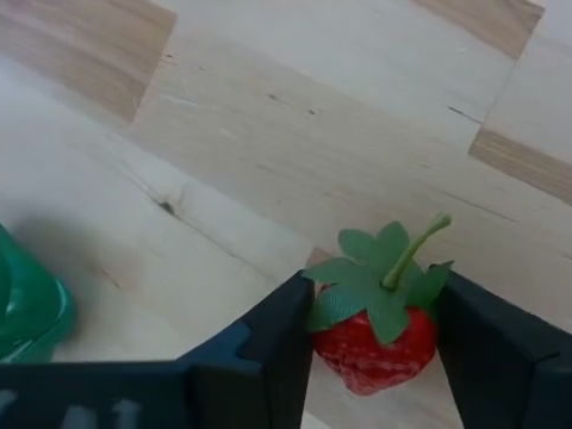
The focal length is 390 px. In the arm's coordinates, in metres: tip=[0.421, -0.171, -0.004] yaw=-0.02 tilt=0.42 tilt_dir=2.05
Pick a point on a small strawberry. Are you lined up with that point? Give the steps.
Small strawberry: at (372, 327)
Where the gripper would land: (370, 286)
Error right in the image ≈ 0.003 m
Error up in the image ≈ -0.006 m
Image right, in the arm's axes = (cos(yaw), sin(yaw)) = (cos(-0.02), sin(-0.02)) = (1.000, -0.020)
Image up, in the arm's axes = (-sin(yaw), cos(yaw)) = (0.020, 1.000)
Move = error right × image right + error up × image up = 0.003 × (1.000, -0.020) + (-0.006) × (0.020, 1.000) = (0.003, -0.006) m
Target = tip + move = (0.421, -0.171) + (0.003, -0.006) = (0.424, -0.177) m
Length of the move = √(0.003² + (-0.006)²) = 0.007 m
Lined up (within 0.02 m)? 0.007 < 0.02, so yes
